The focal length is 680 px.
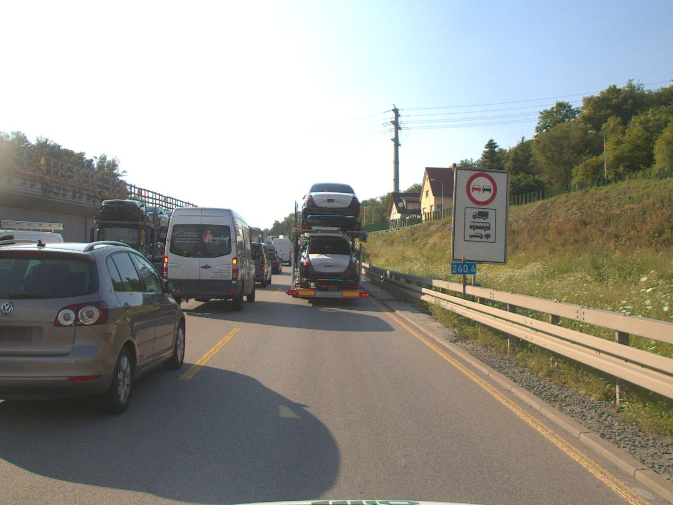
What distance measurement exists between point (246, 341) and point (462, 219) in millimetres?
5767

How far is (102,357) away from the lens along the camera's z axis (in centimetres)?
567

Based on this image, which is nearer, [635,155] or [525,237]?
[525,237]

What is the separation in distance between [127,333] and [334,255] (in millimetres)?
14477

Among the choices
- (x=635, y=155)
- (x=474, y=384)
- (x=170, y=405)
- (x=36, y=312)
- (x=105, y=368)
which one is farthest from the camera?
(x=635, y=155)

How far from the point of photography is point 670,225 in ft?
108

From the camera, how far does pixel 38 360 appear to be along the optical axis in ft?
17.5

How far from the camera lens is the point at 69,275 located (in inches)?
223

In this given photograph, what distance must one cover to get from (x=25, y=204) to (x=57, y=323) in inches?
1394

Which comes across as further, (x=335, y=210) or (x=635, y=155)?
(x=635, y=155)

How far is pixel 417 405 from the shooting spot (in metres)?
7.03

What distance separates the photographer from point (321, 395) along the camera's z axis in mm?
7478

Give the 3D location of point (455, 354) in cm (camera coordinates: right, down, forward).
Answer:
(186, 153, 1067)

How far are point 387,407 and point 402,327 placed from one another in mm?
7942

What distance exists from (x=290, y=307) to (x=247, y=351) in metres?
9.52

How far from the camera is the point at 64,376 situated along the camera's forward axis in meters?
5.42

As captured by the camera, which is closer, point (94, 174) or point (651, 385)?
point (651, 385)

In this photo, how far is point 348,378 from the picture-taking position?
336 inches

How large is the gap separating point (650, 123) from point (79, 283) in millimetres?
72006

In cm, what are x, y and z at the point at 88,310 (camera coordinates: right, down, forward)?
(-207, 46, 563)

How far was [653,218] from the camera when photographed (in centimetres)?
3399

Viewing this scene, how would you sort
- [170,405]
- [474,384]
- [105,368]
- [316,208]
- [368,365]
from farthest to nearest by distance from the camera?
[316,208] → [368,365] → [474,384] → [170,405] → [105,368]

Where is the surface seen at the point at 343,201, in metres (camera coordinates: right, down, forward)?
(0.22, -1.47, 20.55)
